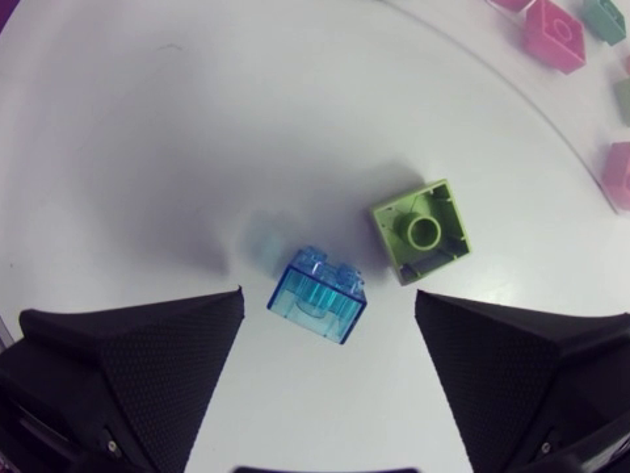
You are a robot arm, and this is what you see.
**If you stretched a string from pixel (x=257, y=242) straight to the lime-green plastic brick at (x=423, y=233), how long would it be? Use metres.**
0.072 m.

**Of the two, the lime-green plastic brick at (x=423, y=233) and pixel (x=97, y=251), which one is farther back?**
Pixel (x=97, y=251).

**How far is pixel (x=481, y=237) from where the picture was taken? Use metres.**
0.126 m.

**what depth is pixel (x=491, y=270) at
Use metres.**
0.128 m.

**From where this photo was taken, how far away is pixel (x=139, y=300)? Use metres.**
0.144 m.

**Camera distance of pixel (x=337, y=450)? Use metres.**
0.147 m.

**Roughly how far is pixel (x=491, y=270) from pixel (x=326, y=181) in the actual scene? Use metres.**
0.091 m.

